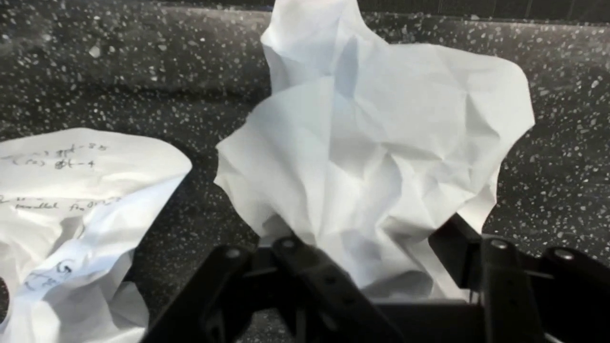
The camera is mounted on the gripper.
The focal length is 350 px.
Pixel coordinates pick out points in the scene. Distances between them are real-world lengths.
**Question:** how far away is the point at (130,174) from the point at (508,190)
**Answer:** It's about 198 mm.

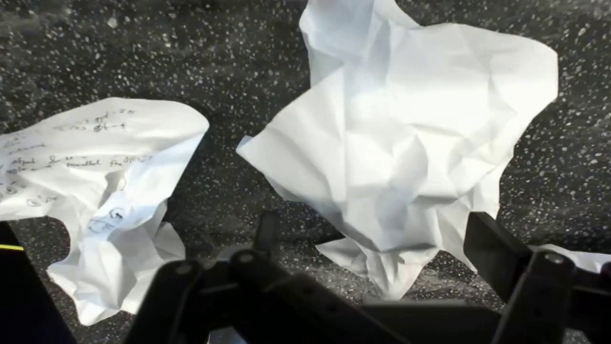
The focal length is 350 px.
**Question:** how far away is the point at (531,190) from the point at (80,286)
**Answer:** It's about 261 mm.

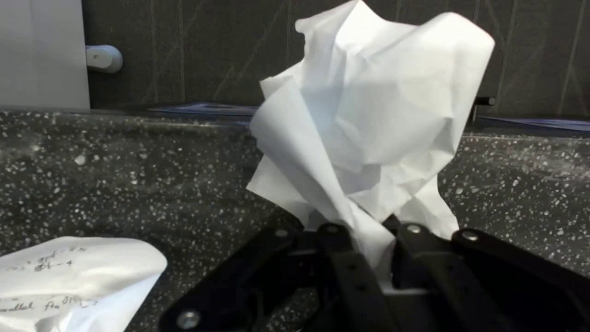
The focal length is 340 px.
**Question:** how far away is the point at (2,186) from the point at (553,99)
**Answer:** It's about 1273 mm.

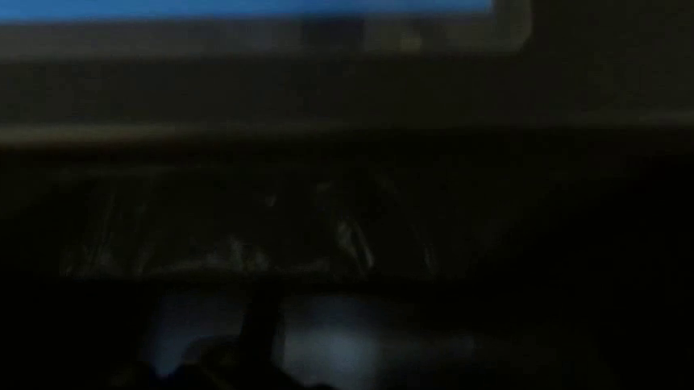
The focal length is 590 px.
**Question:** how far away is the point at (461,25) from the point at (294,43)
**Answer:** It's about 30 mm.

